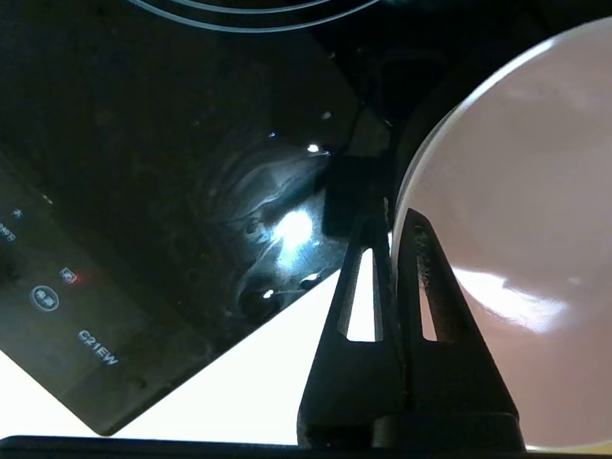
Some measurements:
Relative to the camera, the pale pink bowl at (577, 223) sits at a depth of 152 millimeters.
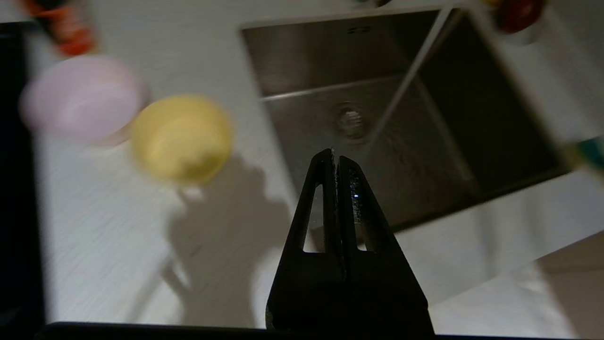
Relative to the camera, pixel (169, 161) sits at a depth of 411 millimeters.
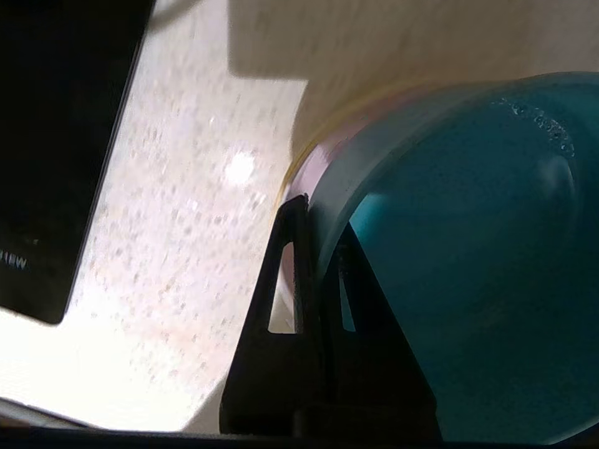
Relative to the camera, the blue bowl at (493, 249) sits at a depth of 184 millimeters.
